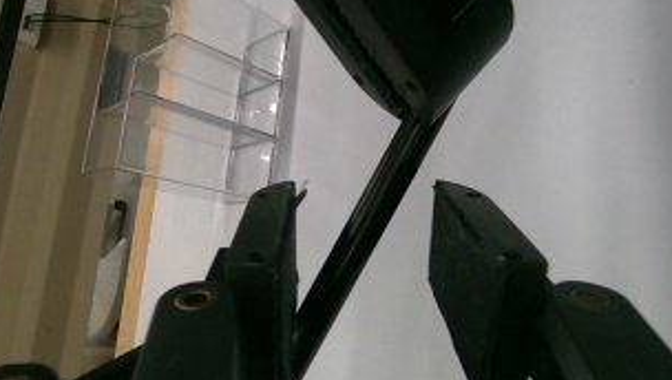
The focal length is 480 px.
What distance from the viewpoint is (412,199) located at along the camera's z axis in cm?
23.1

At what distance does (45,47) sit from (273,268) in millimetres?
1568

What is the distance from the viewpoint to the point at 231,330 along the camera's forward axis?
0.062 m

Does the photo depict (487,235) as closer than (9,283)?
Yes

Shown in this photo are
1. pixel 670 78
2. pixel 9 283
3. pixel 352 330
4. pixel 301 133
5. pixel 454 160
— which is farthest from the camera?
pixel 9 283

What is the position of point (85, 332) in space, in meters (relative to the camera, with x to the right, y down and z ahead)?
(-0.721, 0.410, 1.341)

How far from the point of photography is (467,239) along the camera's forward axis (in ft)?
0.272

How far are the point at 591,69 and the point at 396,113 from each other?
12.0 cm

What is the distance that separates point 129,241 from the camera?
181.9cm

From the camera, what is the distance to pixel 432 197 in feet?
0.734

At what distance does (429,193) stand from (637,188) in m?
0.084

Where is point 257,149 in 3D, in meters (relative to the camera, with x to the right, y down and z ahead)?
(-0.051, -0.027, 0.311)

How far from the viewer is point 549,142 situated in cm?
18.9

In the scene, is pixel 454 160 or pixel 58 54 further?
pixel 58 54

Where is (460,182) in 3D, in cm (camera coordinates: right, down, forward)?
(5.5, -0.3, 21.4)

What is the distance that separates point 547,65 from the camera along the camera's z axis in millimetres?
196

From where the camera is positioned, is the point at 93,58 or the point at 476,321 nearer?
the point at 476,321

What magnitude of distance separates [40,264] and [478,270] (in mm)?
1482

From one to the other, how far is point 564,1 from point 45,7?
1527 mm

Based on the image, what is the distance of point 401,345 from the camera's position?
220 millimetres

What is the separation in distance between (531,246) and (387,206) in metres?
0.030

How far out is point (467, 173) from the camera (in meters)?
0.212

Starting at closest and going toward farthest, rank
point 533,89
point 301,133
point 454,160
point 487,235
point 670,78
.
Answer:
point 487,235, point 670,78, point 533,89, point 454,160, point 301,133
